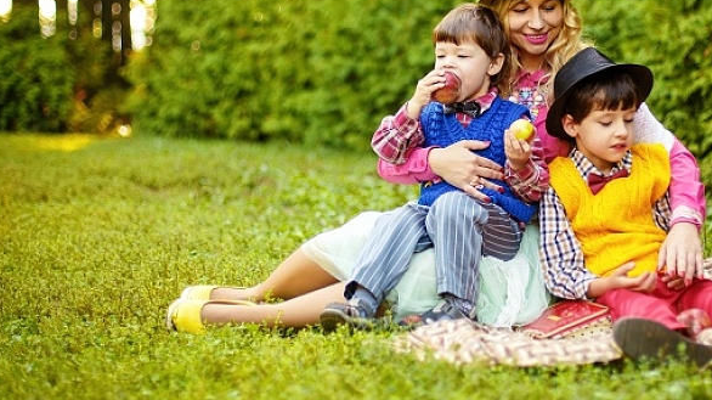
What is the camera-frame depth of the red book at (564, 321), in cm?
393.4
